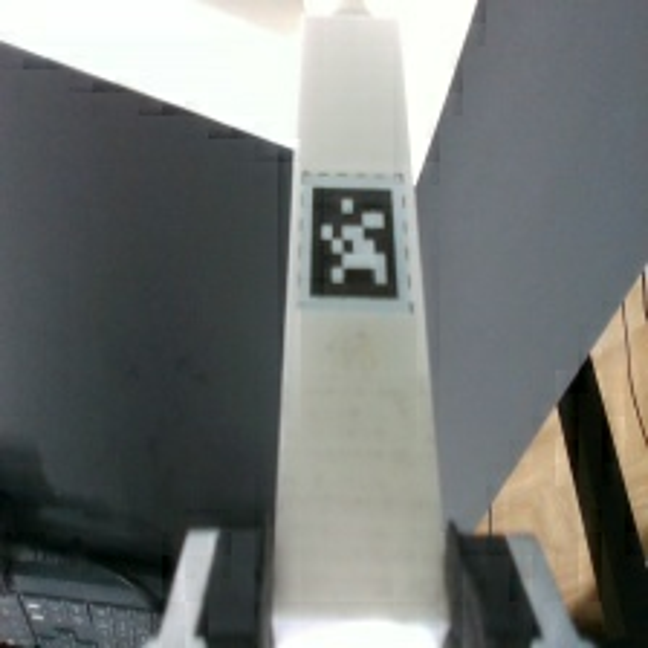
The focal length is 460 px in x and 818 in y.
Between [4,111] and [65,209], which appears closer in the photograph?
[4,111]

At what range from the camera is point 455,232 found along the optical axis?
25.8 cm

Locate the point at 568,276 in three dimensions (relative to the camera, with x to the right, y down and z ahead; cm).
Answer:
(14.4, -1.4, 27.6)

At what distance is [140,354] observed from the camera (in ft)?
0.982

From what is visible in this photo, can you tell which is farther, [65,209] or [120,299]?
[120,299]

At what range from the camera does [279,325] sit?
0.290m

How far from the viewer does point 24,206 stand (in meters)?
0.242

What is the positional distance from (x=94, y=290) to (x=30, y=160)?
5.6cm

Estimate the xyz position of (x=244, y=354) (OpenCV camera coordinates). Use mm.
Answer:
(-56, 13, 302)

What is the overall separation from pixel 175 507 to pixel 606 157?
1.126 ft

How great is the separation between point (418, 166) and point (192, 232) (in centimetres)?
12.7

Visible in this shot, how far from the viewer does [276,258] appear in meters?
0.264

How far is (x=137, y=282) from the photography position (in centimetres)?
26.9

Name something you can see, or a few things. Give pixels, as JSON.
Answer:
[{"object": "leg", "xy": [360, 348]}]

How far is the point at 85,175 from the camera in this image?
0.767 feet

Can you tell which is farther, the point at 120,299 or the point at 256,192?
the point at 120,299

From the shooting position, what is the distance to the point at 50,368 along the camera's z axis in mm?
304

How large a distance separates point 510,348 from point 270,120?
196 mm
